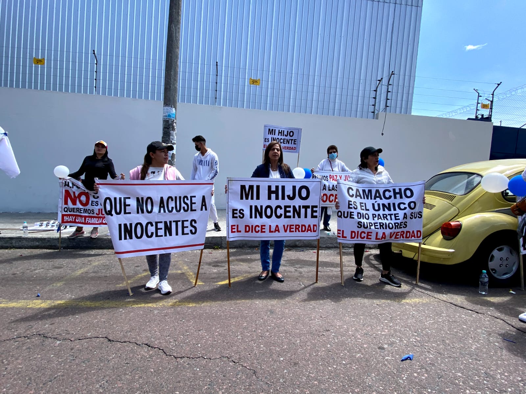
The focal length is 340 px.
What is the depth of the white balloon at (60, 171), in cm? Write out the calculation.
Opposite edges: (53, 171), (69, 171)
Real size: about 27.3 cm
Apparent size = 69 - 53 = 16 px
Depth = focal length * real size / apparent size = 340 * 27.3 / 16 = 580.1 cm
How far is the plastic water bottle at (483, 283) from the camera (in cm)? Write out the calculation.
Opposite edges: (484, 270), (483, 294)
Real size: about 31.6 cm
Apparent size = sqrt((484 - 483)^2 + (294 - 270)^2) = 24 px
Depth = focal length * real size / apparent size = 340 * 31.6 / 24 = 447.7 cm
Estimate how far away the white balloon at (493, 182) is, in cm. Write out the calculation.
Opposite edges: (480, 182), (508, 182)
Real size: about 35.7 cm
Apparent size = 508 - 480 = 28 px
Depth = focal length * real size / apparent size = 340 * 35.7 / 28 = 433.5 cm
